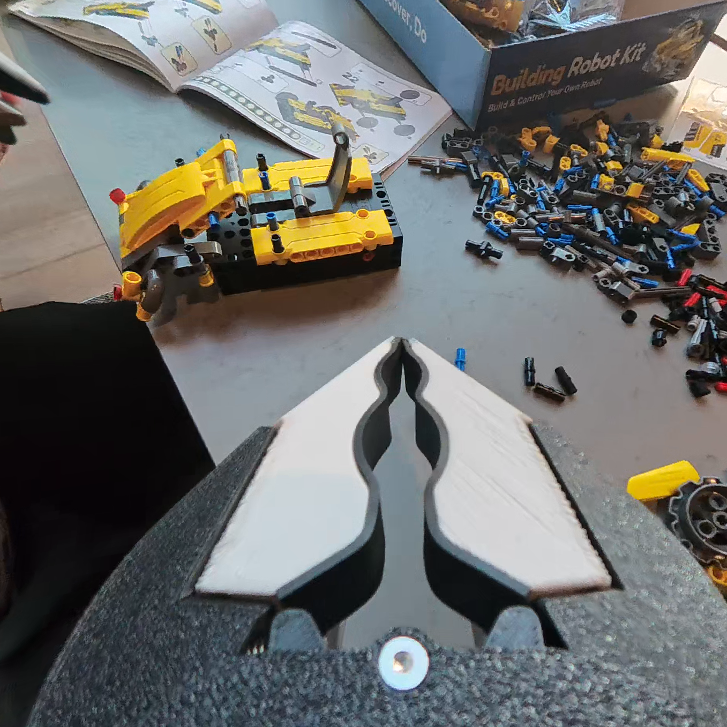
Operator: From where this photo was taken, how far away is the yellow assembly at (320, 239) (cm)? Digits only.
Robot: 23.6
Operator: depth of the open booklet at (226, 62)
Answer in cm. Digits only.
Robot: 36.0
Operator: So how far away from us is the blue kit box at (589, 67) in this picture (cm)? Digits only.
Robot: 32.5
